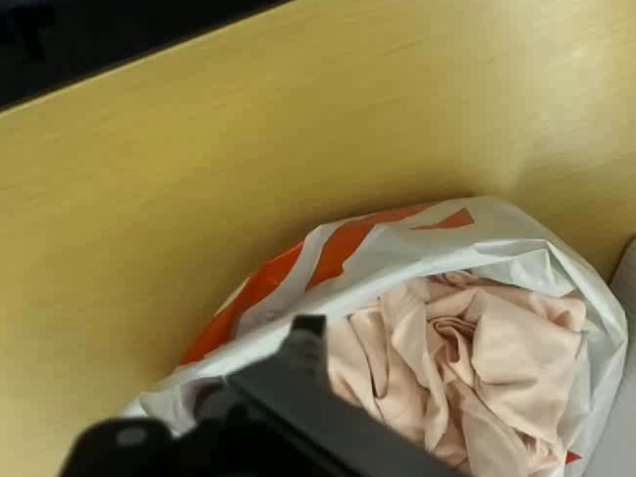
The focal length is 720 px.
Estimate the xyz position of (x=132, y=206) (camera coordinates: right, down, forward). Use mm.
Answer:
(-120, -21, 482)

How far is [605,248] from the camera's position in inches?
20.81

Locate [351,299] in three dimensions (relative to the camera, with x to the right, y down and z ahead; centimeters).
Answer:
(1.9, 3.4, 40.2)

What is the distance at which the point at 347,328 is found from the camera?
464 millimetres

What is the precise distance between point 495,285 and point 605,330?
0.075 m

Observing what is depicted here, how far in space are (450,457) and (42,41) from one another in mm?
367

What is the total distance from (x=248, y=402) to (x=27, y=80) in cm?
40.4

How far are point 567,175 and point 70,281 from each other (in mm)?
351

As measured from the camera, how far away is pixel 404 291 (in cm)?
45.5

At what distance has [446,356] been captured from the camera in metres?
0.460

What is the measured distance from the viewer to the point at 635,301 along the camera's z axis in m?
0.495

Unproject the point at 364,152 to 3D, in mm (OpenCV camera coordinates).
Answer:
(32, -57, 481)

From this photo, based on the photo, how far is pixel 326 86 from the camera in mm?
462

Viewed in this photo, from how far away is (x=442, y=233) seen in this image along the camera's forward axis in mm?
414

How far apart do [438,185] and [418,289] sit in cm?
7.8

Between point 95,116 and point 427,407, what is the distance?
0.277 meters

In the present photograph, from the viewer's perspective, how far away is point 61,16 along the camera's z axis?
0.456 m

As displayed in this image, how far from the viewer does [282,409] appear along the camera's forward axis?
0.112 metres
